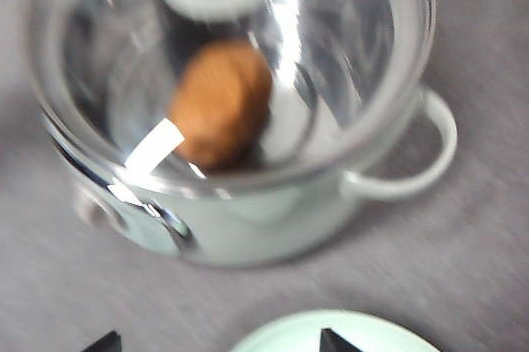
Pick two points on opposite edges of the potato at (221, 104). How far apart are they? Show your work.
Physical size ≈ 8.8 cm
Edges: (190, 160), (253, 47)
Apparent size = √((253 − 190)² + (160 − 47)²) = 129 px
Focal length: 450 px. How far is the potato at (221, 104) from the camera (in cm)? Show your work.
Depth = focal length × physical size ÷ apparent size = 450 × 8.8 ÷ 129 = 30.7 cm
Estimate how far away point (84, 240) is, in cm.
37.6
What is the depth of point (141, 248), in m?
0.369
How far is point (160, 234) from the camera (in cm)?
28.0
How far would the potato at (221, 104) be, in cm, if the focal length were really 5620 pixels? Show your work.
Depth = focal length × physical size ÷ apparent size = 5620 × 8.8 ÷ 129 = 383.4 cm
